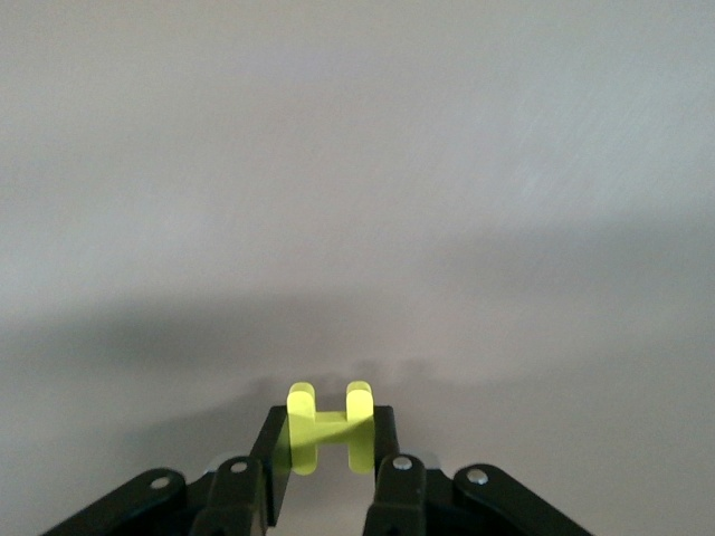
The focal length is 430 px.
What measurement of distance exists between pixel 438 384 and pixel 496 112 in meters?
0.122

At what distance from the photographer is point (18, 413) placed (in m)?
0.203

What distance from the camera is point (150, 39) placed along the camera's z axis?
0.629ft

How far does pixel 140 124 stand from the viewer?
193 mm

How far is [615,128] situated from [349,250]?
0.126 metres

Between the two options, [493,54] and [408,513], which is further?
[493,54]

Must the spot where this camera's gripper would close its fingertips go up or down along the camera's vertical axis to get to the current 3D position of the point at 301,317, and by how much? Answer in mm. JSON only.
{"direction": "up", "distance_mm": 38}

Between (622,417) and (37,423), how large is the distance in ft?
0.886

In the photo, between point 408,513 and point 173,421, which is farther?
point 173,421

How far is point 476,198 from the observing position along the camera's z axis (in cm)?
18.9

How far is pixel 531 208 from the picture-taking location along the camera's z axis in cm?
18.8

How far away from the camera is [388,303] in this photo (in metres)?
0.193

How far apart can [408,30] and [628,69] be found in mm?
95

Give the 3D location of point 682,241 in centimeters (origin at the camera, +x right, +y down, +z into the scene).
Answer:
(13.9, -1.2, 18.5)

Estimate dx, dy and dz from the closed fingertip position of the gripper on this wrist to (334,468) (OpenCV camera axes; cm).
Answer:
(-0.1, 3.1, 3.4)

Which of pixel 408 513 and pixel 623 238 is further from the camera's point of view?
pixel 623 238

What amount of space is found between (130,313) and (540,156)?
197mm

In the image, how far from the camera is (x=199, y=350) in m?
0.198

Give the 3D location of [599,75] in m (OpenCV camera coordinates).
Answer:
(0.103, -0.083, 0.183)

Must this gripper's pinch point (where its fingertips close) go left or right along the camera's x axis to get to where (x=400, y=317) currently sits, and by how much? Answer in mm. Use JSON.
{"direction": "right", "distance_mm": 29}

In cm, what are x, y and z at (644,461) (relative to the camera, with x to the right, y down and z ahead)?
(12.7, 8.6, 19.1)

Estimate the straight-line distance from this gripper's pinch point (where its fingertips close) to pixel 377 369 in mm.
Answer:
39

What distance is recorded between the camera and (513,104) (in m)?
0.186

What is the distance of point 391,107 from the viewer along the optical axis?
0.618 ft

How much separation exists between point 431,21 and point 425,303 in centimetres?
12.2
